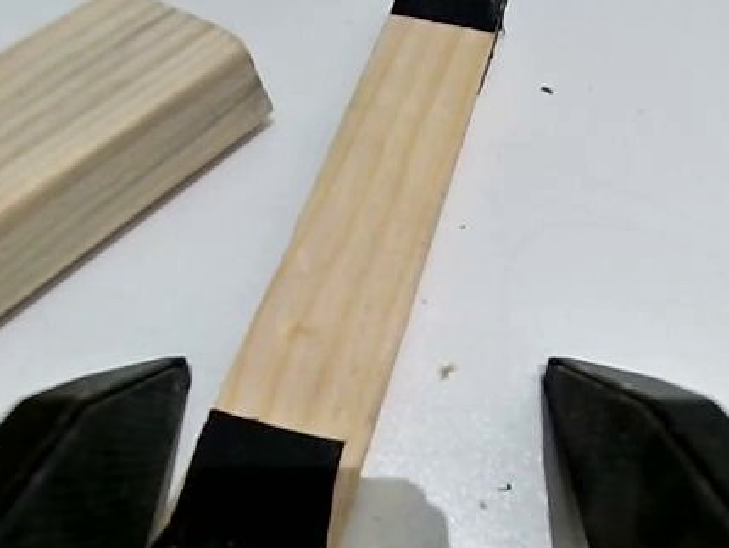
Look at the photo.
Estimate the camera's range to the spot at x=585, y=97. (in inches) No need to be exact.
6 inches
Estimate the camera's range to the short crossbar at x=368, y=270. (in inches) No need to be exact.
4 inches
Estimate the camera's range to the spot at x=531, y=385. (in inches) No need to be exact.
4 inches
Estimate the camera's range to the spot at x=568, y=501. (in inches) No need to be exact.
3 inches
Estimate the camera's range to the spot at x=109, y=12. (in inches) No need to be exact.
5 inches
